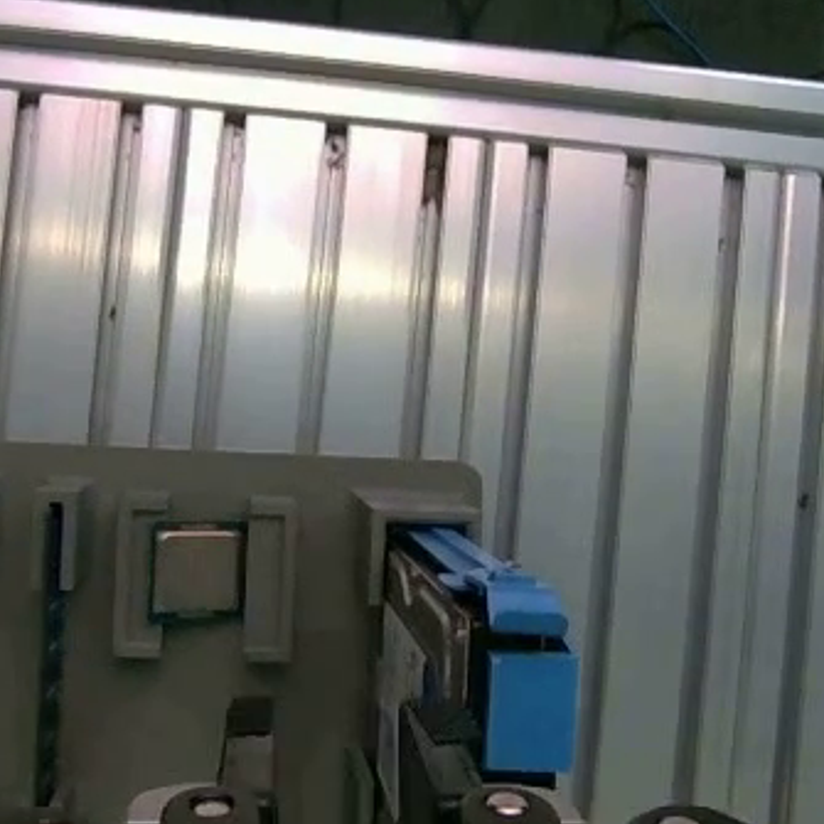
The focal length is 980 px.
- Edge to edge, how wide is the small square chip?
- 3.1 centimetres
- Tell me which of the disk and the grey holder is more distant from the lens.
- the grey holder
- The disk at x=478, y=655 to the small square chip at x=195, y=569, how far?
- 15.5 centimetres
